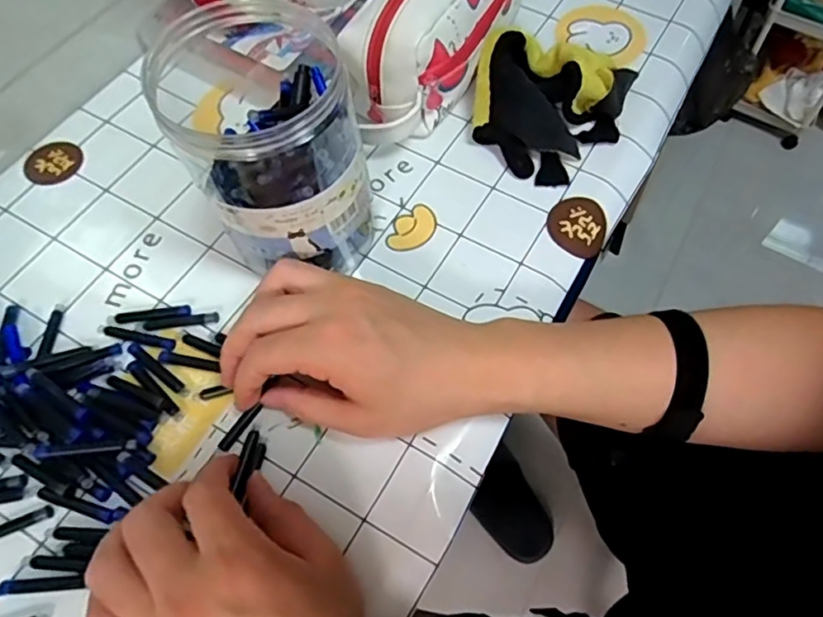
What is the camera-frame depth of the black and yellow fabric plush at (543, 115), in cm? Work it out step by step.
Opposite edges: (475, 90), (619, 133)
True size parallel to the image plane ≈ 11.7 cm
Size in pixels = √((619 − 475)² + (133 − 90)²) = 150 px
Focal length ≈ 600 px
Distance from the camera = focal length × true size / size in pixels = 600 × 11.7 / 150 = 46.8 cm
